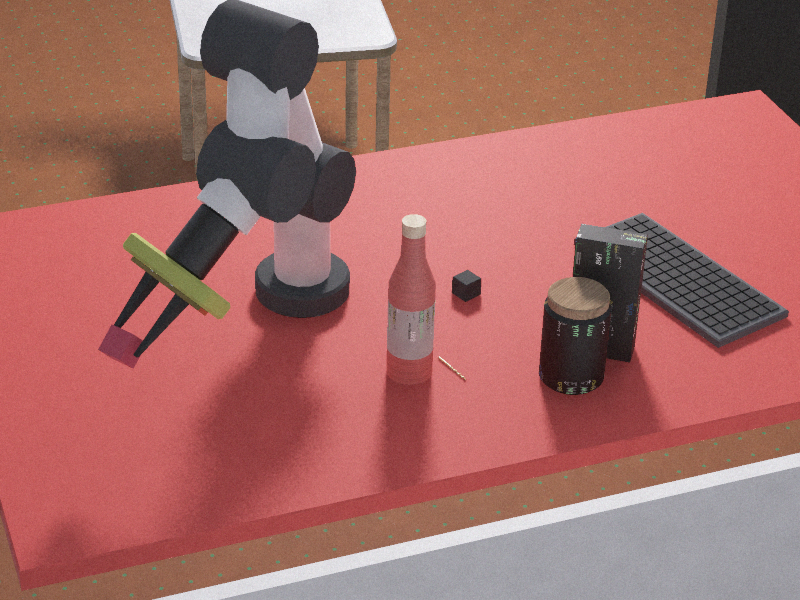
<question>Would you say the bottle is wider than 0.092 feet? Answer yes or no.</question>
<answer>yes</answer>
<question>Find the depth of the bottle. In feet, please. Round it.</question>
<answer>8 feet</answer>
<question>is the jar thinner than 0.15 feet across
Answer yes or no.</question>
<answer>no</answer>
